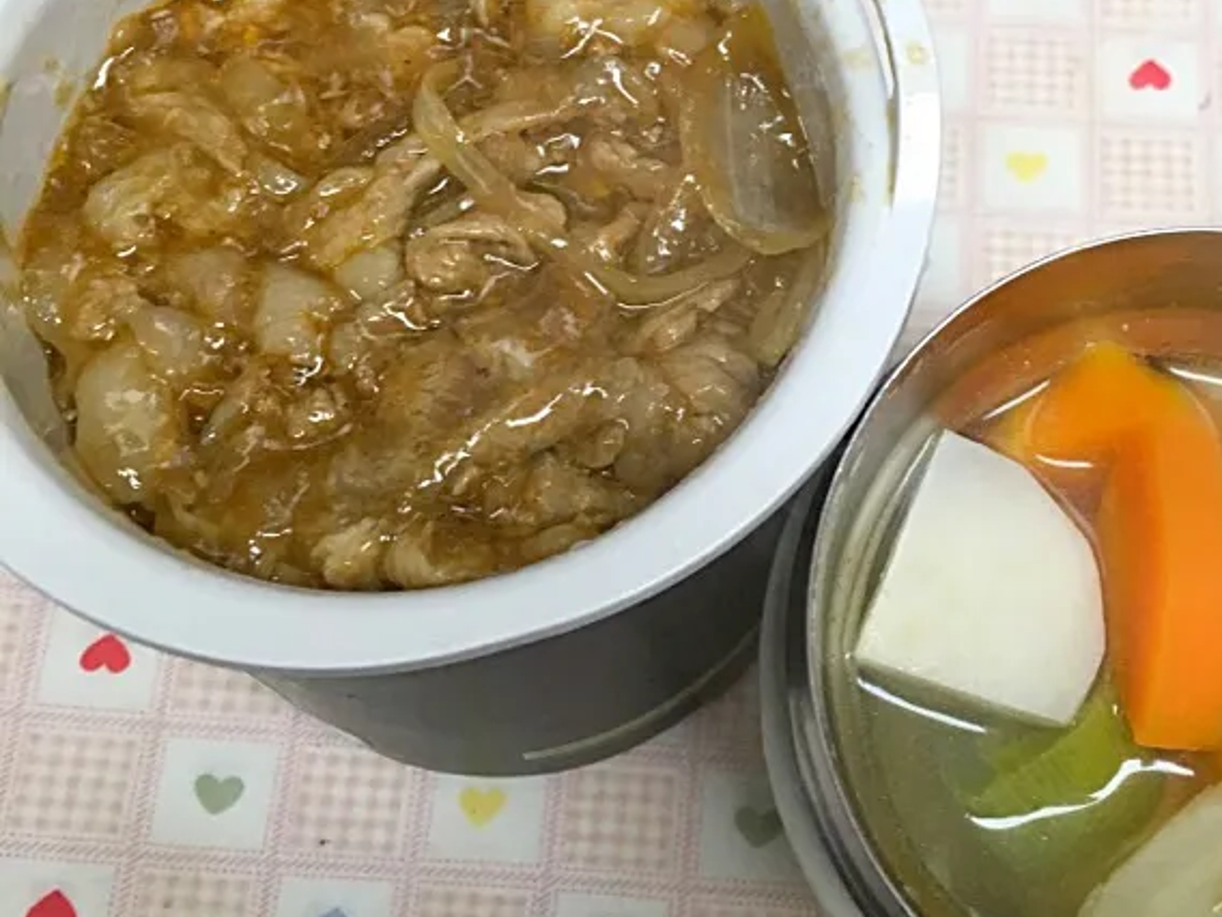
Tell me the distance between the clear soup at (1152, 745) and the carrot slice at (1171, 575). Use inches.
0.8 in

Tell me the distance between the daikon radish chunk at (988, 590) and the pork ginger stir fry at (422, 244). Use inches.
3.2 in

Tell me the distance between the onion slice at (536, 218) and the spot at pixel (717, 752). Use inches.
3.2 in

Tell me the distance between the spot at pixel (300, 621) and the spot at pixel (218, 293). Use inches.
2.0 in

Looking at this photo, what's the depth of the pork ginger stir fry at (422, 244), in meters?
0.340 m

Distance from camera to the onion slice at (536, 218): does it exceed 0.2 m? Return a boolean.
true

